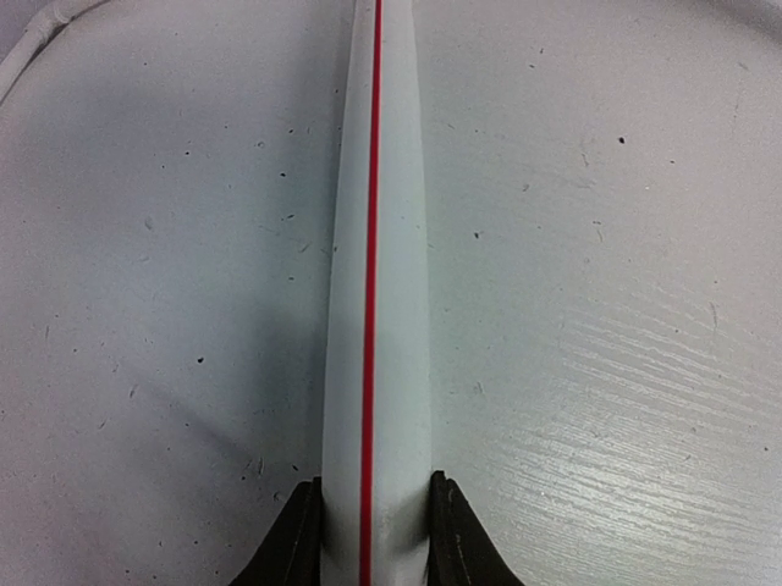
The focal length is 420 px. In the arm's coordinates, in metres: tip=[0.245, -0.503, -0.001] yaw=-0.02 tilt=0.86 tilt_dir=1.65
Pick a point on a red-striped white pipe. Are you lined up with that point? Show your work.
Red-striped white pipe: pixel (379, 414)
Going straight down, the gripper lands at: (381, 495)
Gap right in the picture ≈ 0.001 m
Gap up in the picture ≈ 0.020 m
Picture right, in the arm's axes = (cos(yaw), sin(yaw)) = (cos(-0.02), sin(-0.02)) = (1.000, -0.020)
Picture up, in the arm's axes = (-sin(yaw), cos(yaw)) = (0.020, 1.000)
Move = gap right * picture right + gap up * picture up = 0.001 * (1.000, -0.020) + 0.020 * (0.020, 1.000) = (0.001, 0.020) m
Target = tip + move = (0.245, -0.503) + (0.001, 0.020) = (0.246, -0.483) m
Length of the move = sqrt(0.001^2 + 0.020^2) = 0.02002 m
Lined up (within 0.02 m)? 0.02002 >= 0.02, so no
